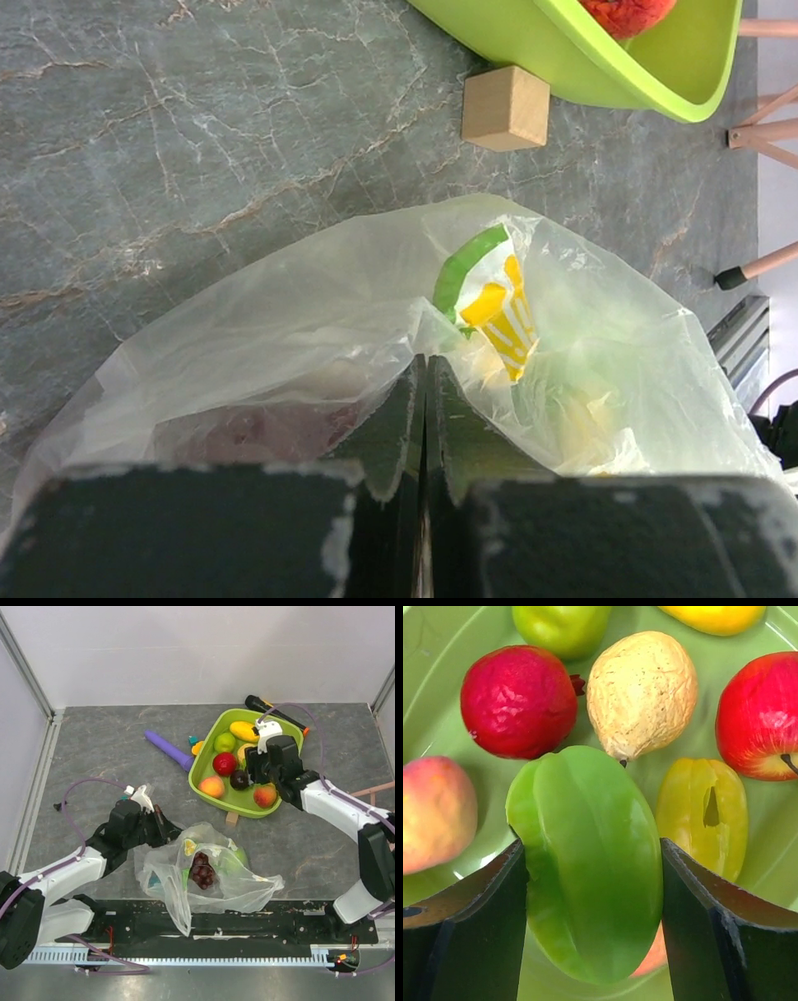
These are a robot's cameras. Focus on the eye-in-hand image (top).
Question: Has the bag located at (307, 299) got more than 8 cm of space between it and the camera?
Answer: yes

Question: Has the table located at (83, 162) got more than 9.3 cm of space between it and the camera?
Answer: yes

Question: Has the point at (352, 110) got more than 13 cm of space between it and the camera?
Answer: yes

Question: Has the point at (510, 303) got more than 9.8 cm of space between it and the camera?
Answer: yes

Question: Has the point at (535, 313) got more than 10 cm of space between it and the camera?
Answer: yes

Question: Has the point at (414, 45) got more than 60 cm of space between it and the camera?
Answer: no

